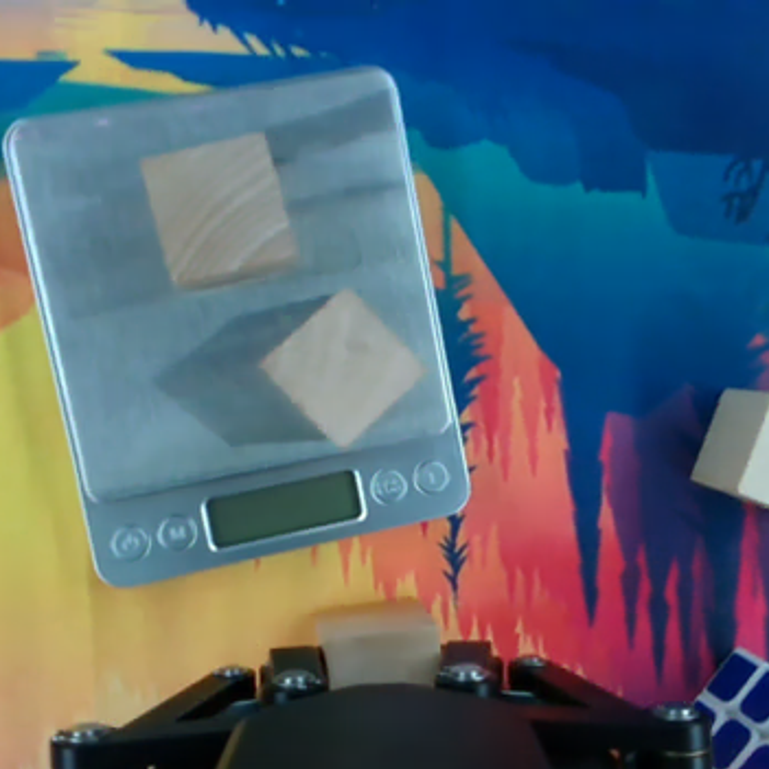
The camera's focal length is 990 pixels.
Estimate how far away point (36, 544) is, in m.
0.28
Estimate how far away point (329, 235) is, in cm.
27.0
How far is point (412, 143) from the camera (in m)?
0.29
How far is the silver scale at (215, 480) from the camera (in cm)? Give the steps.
Actual span ≈ 12.6 cm
Edge pixels: (195, 94), (282, 551)
Apparent span = √((282 − 195)² + (551 − 94)²) = 465 px
Depth = focal length × actual span / apparent span = 990 × 12.6 / 465 = 26.8 cm
